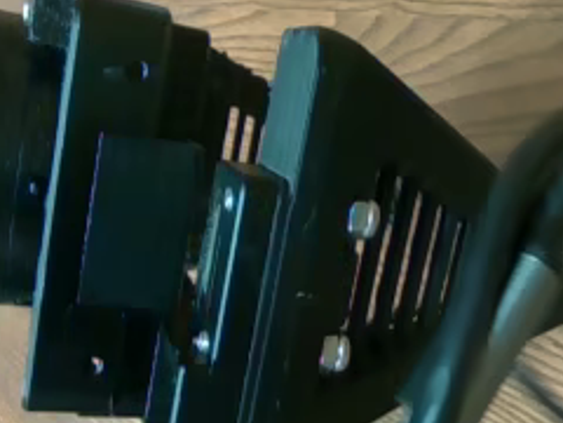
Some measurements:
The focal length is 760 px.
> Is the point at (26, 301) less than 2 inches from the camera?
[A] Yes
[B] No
B
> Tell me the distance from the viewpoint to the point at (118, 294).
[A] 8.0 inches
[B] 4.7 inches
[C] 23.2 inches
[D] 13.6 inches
B
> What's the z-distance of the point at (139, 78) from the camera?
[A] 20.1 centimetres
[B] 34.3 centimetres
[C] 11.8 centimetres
C
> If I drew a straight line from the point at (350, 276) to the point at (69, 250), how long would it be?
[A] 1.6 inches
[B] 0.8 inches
A
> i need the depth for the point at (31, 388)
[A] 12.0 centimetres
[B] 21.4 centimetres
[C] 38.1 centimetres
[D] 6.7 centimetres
A
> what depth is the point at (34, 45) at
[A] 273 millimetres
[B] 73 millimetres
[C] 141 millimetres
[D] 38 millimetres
C
